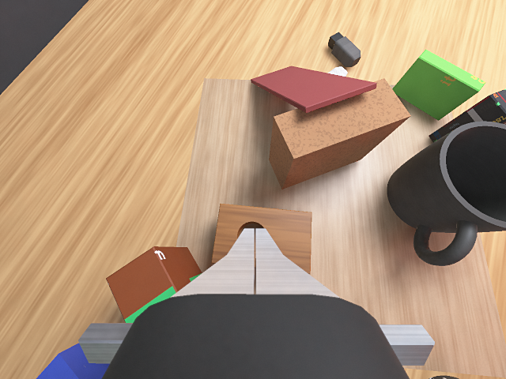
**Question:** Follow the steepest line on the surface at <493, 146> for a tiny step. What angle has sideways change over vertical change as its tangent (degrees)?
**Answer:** 1 deg

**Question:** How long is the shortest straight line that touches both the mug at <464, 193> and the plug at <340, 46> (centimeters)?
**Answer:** 12.8 cm

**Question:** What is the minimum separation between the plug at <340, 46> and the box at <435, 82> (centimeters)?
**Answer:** 5.0 cm

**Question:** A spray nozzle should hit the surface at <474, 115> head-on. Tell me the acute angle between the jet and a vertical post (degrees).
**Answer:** 90 deg

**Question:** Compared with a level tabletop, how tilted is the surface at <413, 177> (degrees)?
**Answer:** 88 deg

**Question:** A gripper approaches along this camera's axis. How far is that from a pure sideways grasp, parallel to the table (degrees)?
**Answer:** 74 deg

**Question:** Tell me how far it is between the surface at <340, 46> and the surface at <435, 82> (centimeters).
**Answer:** 10.5 cm

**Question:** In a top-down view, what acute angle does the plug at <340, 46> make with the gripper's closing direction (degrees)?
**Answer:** 57 deg

